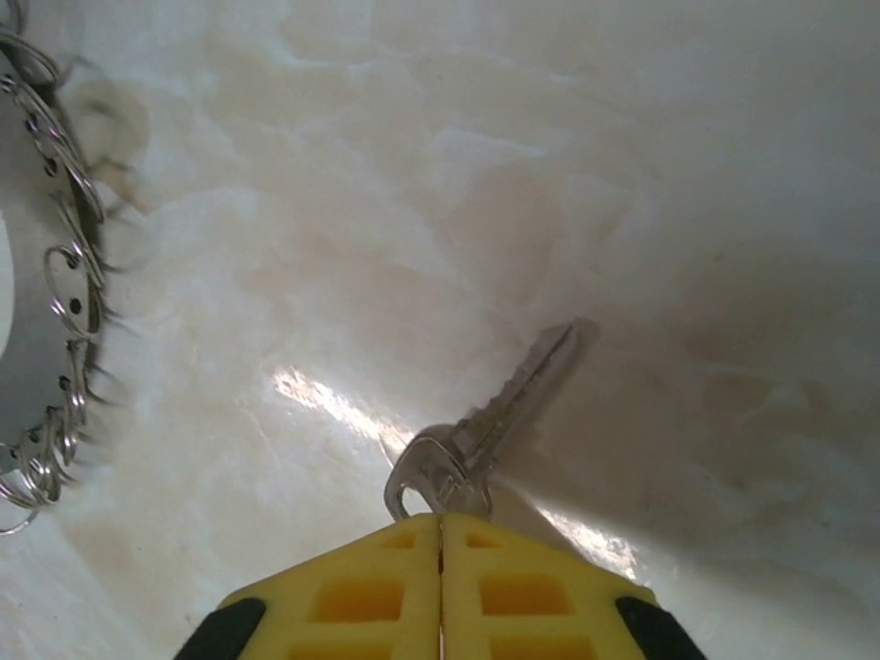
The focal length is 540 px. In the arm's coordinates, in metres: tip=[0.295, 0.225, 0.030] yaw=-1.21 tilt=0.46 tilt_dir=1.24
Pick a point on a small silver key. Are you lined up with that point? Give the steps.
Small silver key: at (447, 461)
Where the gripper would land: (478, 492)
Gap right in the image ≈ -0.006 m
Gap up in the image ≈ 0.006 m
Image right, in the arm's axes = (cos(yaw), sin(yaw)) = (cos(-1.21), sin(-1.21)) = (0.353, -0.936)
Image up, in the arm's axes = (-sin(yaw), cos(yaw)) = (0.936, 0.353)
Move = gap right · image right + gap up · image up = -0.006 · (0.353, -0.936) + 0.006 · (0.936, 0.353) = (0.003, 0.008) m
Goal = tip + move = (0.295, 0.225) + (0.003, 0.008) = (0.298, 0.233) m
Distance to move = √(0.003² + 0.008²) = 0.009 m
Lined up (within 0.02 m)? 0.009 < 0.02, so yes
